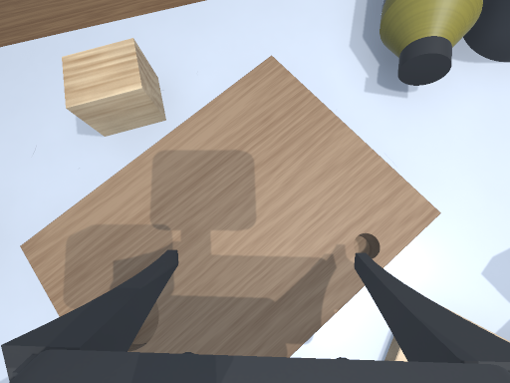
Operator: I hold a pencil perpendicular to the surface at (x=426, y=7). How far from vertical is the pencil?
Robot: approximately 42 degrees
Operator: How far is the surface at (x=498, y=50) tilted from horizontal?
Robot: approximately 83 degrees
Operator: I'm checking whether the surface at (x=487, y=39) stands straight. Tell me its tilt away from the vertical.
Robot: approximately 7 degrees
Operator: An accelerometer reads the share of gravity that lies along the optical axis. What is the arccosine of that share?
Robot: approximately 15 degrees
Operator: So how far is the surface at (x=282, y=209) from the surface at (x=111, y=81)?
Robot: approximately 0.141 m
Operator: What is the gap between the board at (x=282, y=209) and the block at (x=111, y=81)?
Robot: approximately 0.023 m
